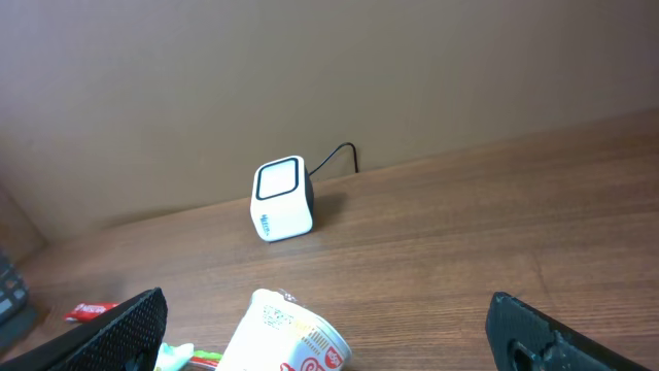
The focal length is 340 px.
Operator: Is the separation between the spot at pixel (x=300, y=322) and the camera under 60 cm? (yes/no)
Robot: Yes.
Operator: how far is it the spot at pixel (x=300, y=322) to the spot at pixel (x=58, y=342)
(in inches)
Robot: ~7.4 in.
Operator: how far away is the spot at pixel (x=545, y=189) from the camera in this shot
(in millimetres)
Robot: ~420 mm.
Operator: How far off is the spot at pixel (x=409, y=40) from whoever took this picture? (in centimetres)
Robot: ~51.9 cm.
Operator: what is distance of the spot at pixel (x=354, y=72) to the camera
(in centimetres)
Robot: ~55.8 cm.
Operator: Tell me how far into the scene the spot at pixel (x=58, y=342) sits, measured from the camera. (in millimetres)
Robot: ~63 mm.
